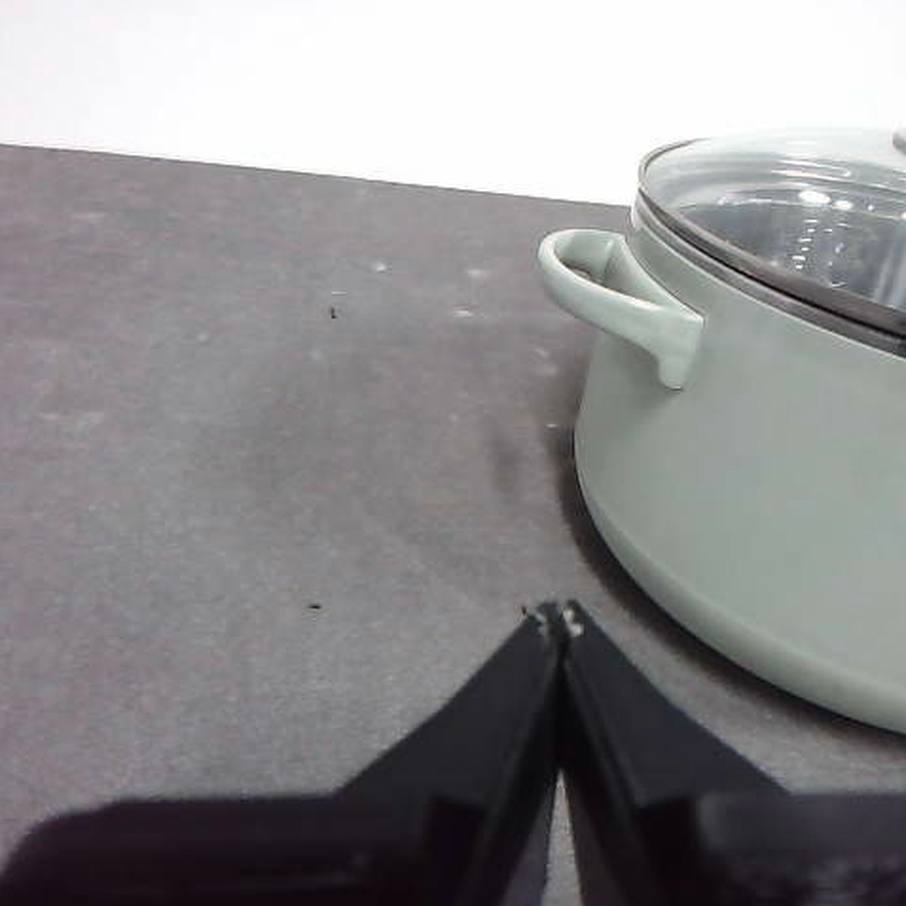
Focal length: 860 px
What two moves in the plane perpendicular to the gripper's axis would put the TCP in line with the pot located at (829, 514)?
right: 7.5cm, then down: 2.7cm
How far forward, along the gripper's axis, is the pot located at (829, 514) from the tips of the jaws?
10.3cm
